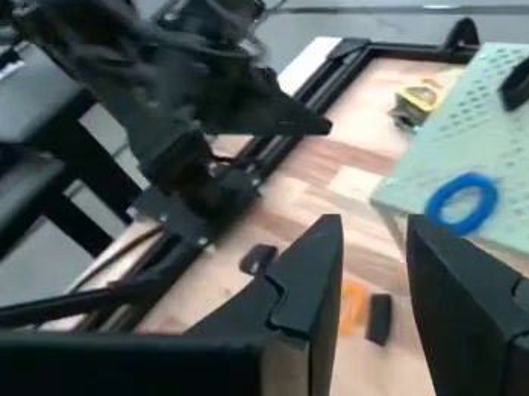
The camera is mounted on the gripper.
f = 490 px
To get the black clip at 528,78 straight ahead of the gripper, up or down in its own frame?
Move the gripper down.
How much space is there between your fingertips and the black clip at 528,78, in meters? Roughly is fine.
I estimate 0.36 meters.
